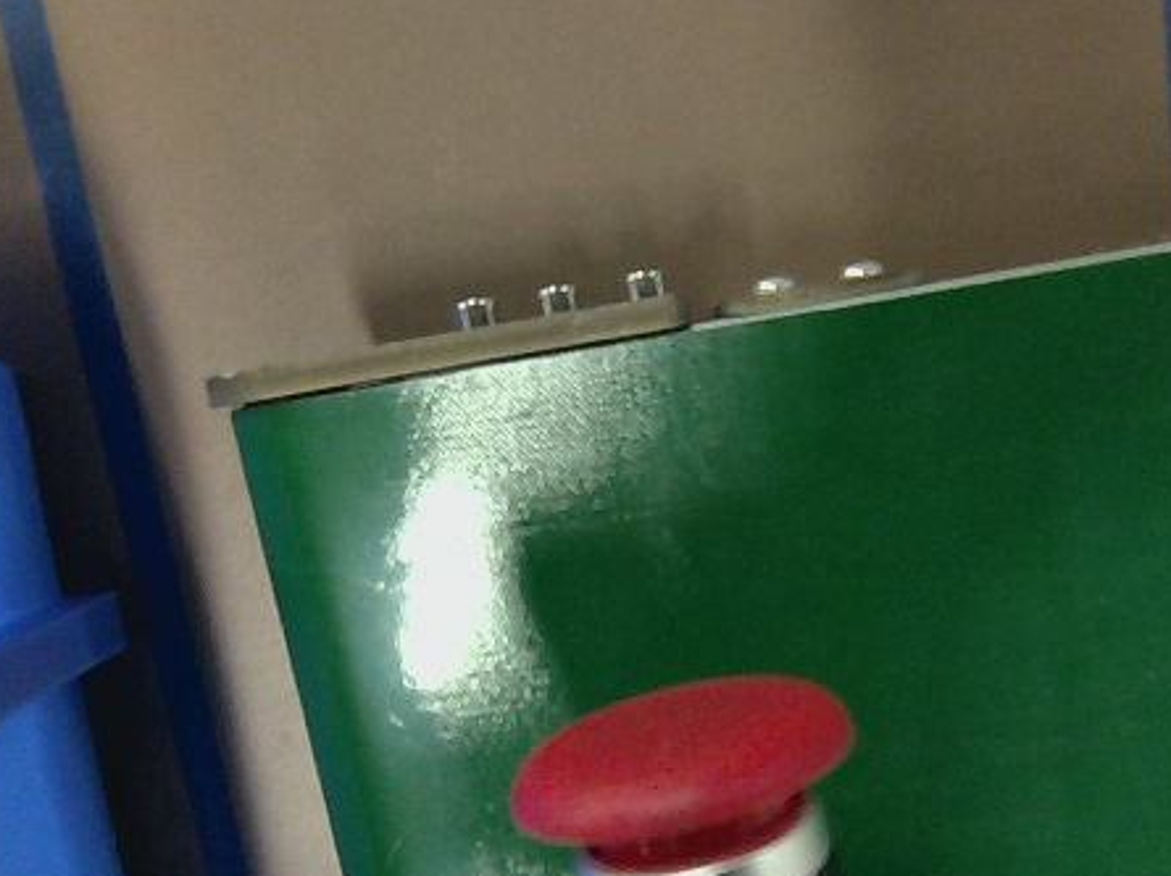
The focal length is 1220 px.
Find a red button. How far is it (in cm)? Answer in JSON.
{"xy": [693, 769], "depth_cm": 14.6}
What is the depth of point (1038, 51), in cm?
24.8
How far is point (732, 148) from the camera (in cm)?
25.1
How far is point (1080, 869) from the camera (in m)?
0.213
